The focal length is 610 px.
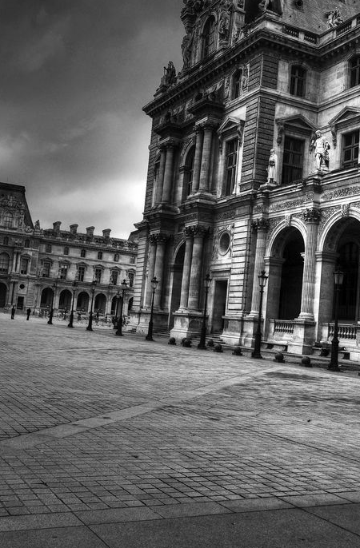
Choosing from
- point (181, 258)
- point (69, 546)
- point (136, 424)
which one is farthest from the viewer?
point (181, 258)

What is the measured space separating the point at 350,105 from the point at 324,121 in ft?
8.56

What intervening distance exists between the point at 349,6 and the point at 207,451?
45716mm

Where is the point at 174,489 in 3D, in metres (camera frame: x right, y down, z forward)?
(-0.05, 2.06, 5.95)

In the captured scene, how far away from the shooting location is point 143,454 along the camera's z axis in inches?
287

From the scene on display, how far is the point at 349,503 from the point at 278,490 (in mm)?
680

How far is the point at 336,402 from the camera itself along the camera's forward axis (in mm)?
14376

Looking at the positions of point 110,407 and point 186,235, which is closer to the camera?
point 110,407

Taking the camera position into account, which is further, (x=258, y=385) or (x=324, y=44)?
(x=324, y=44)

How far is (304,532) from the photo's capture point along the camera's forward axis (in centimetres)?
505

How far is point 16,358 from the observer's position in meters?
18.0

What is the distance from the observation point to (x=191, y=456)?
7.42 metres

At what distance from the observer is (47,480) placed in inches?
229

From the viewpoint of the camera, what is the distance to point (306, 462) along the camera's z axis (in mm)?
7636

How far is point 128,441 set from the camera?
7.92 meters

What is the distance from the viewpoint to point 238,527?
16.5 feet

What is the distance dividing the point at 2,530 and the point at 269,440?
5.11 meters

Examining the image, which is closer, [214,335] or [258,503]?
[258,503]

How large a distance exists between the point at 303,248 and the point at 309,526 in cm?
3360

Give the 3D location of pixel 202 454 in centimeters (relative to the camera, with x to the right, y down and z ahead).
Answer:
(26, 221, 761)

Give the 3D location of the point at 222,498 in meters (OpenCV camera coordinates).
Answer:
(0.39, 2.09, 5.80)

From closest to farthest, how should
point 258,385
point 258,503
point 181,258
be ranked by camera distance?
point 258,503 < point 258,385 < point 181,258

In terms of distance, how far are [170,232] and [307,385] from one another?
30.5 meters
